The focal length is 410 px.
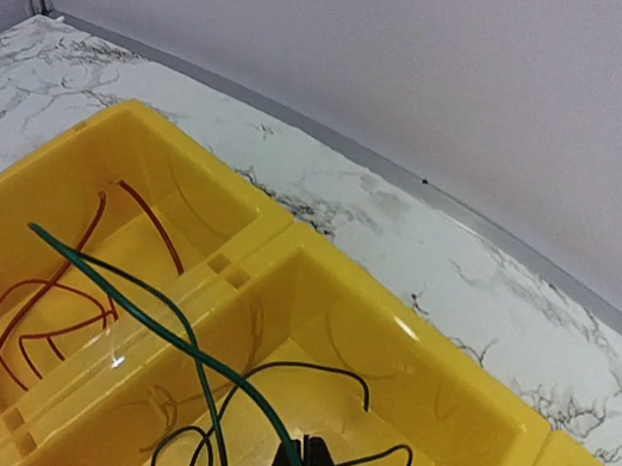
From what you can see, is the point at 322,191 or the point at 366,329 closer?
the point at 366,329

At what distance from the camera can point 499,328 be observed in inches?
8.68

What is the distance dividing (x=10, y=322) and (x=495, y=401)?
240 millimetres

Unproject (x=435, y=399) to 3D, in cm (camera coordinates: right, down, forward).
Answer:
(4.5, 5.9, 13.5)

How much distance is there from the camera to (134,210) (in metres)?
0.230

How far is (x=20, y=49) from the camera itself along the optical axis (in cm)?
39.4

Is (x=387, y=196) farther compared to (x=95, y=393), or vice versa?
(x=387, y=196)

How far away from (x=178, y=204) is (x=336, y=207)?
10.5 cm

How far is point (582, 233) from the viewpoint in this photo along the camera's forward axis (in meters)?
0.244

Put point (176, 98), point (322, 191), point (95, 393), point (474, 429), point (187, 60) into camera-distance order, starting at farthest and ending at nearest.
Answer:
point (187, 60) > point (176, 98) > point (322, 191) > point (474, 429) > point (95, 393)

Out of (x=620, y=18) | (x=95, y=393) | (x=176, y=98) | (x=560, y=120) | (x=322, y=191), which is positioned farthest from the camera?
(x=176, y=98)

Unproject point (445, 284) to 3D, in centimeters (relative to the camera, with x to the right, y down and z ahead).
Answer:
(8.0, 3.0, 23.6)

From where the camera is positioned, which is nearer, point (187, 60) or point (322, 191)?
point (322, 191)

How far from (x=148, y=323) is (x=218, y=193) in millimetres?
66

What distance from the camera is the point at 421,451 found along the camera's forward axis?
17.0cm

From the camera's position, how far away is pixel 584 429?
0.597ft

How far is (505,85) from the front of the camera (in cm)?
22.2

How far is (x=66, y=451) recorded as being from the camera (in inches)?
3.92

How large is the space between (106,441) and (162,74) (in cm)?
33.2

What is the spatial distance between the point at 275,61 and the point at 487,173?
0.632ft

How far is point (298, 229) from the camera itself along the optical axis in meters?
0.149

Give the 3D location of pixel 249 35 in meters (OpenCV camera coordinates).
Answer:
(-0.051, -0.170, 0.322)

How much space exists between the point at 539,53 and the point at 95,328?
0.288 meters
